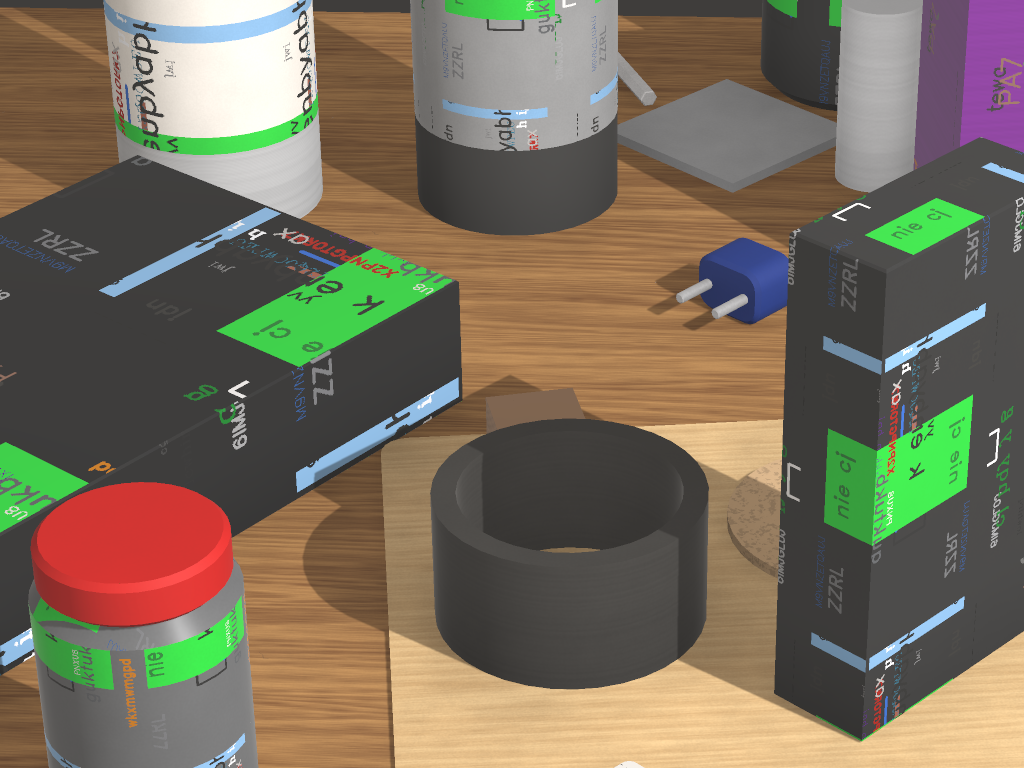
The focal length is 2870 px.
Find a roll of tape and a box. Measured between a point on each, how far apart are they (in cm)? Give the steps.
Roll of tape: at (570, 595), depth: about 92.3 cm
Box: at (903, 440), depth: about 86.7 cm
Difference in the image plane: about 11.2 cm
Depth difference = 92.3 - 86.7 = 5.6 cm
Distance = sqrt(difference in the image plane^2 + depth difference^2) = sqrt(11.2^2 + 5.6^2) = 12.5 cm
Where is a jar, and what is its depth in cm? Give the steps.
Location: (141, 632)
Edges: (33, 637), (246, 621)
Span in pixels = sqrt((246 - 33)^2 + (637 - 621)^2) = 214 px
Real span: about 6.2 cm
Depth = focal length * real span / span in pixels = 2870 * 6.2 / 214 = 83.1 cm
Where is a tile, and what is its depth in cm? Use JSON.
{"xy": [729, 135], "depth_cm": 129.9}
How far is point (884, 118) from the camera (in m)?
1.238
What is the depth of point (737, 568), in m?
1.001
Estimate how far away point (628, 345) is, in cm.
114.3
